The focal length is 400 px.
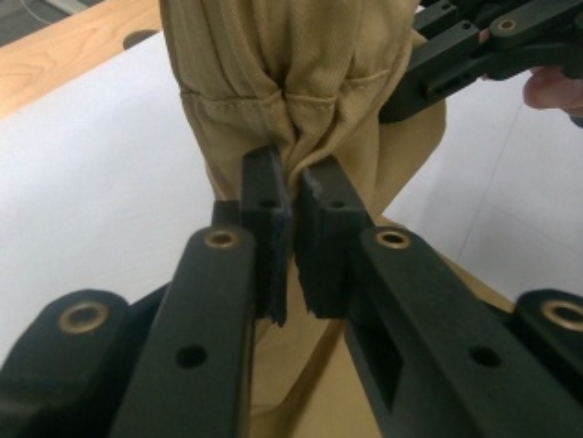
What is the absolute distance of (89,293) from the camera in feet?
0.217

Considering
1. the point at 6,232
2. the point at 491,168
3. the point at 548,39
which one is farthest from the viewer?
the point at 491,168

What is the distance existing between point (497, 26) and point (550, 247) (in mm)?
199

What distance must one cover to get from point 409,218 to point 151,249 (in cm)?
16.6

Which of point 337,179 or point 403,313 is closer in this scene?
point 403,313

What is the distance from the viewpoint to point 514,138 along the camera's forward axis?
0.348 metres

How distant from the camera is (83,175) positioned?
9.57 inches

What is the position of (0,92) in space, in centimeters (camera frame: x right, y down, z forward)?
(-22.9, -10.0, 29.5)

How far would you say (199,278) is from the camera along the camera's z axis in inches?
2.66

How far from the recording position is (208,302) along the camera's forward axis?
6.3cm

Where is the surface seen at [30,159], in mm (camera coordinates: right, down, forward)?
(-168, -38, 242)

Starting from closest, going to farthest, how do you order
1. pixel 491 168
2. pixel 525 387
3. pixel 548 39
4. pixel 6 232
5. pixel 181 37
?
pixel 525 387 → pixel 181 37 → pixel 548 39 → pixel 6 232 → pixel 491 168

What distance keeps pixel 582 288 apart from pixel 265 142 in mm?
259

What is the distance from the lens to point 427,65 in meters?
0.141

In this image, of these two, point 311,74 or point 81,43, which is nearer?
point 311,74

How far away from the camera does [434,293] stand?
0.066m

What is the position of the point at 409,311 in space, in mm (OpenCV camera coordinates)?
(18, 14, 62)

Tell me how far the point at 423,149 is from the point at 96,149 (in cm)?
20.5

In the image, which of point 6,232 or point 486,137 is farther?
point 486,137

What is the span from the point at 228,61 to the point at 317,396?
0.515ft

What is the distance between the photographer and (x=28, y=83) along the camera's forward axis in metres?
0.306

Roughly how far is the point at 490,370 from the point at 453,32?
126 mm

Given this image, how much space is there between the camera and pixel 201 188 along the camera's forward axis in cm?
25.6
